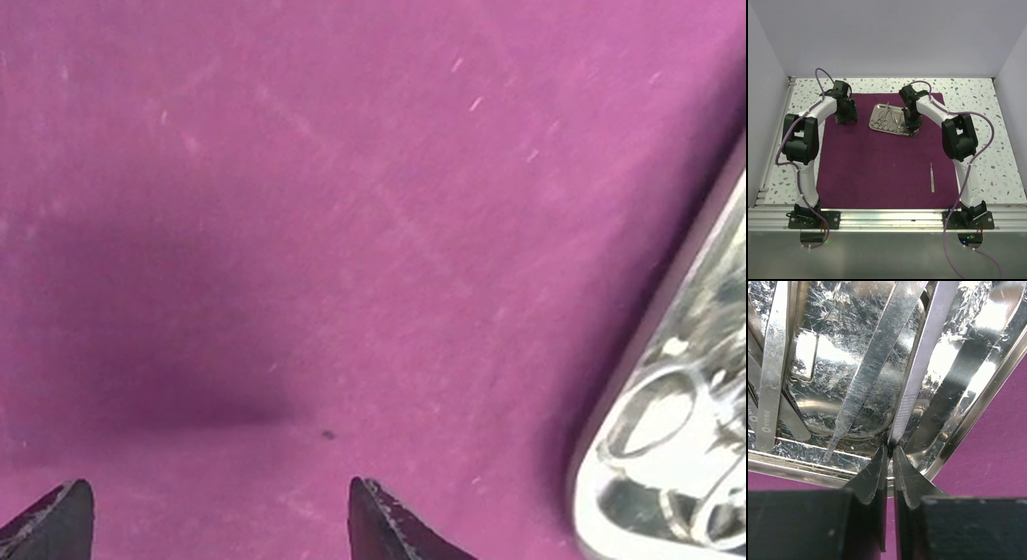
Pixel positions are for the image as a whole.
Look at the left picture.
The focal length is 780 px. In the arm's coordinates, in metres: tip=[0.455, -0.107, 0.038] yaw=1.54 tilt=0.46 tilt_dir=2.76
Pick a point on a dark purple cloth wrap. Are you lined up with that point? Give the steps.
Dark purple cloth wrap: at (114, 177)
Where the gripper would land: (209, 439)
Gap right in the picture: about -0.017 m
Gap up in the picture: about 0.056 m
Picture right, in the arm's axes = (cos(yaw), sin(yaw)) = (cos(1.54), sin(1.54)) = (0.031, 1.000)
Picture up, in the arm's axes = (-sin(yaw), cos(yaw)) = (-1.000, 0.031)
Move = gap right * picture right + gap up * picture up = -0.017 * (0.031, 1.000) + 0.056 * (-1.000, 0.031) = (-0.057, -0.015) m
New position = tip + move = (0.455, -0.107) + (-0.057, -0.015) = (0.398, -0.122) m
Length of the move = sqrt((-0.057)^2 + (-0.015)^2) = 0.059 m
Lined up (within 0.02 m)? 0.059 >= 0.02, so no
